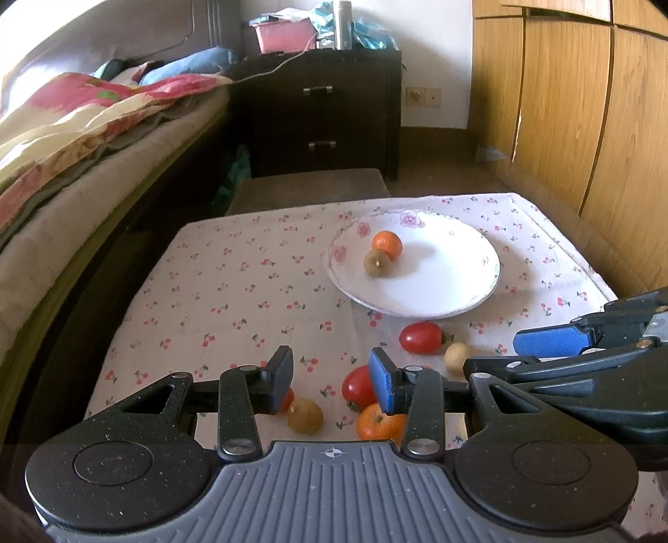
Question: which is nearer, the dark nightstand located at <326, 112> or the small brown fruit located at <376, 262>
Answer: small brown fruit

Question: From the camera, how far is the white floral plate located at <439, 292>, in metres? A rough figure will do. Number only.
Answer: 0.31

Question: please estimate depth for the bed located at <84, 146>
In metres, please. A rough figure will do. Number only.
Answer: 0.29

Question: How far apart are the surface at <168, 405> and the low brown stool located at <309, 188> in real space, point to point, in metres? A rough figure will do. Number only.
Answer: 0.51

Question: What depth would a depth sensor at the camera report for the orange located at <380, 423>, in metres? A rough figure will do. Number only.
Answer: 0.20

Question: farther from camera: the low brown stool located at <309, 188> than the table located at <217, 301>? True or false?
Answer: true

